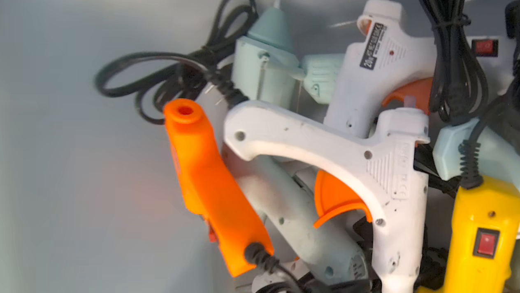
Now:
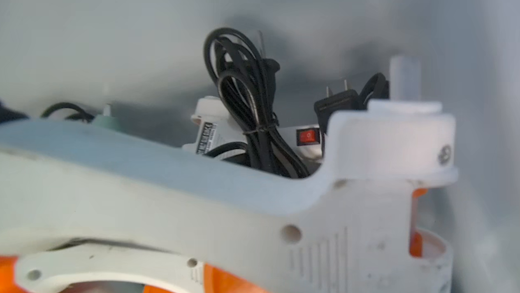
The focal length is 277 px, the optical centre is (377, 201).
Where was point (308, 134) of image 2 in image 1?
[487, 44]
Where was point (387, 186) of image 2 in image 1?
moved
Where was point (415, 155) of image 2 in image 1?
moved
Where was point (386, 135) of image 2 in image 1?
moved
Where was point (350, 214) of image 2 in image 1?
moved
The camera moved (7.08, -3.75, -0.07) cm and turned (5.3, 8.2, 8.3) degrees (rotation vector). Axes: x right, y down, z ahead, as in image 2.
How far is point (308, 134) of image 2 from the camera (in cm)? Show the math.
Match in image 1: (487, 44)
Lens distortion: small, but non-square pixels can throw off triangulation
Depth ~ 17.1 cm
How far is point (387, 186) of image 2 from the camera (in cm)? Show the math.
Match in image 1: it moved, so can't triangulate
Depth ~ 6.1 cm
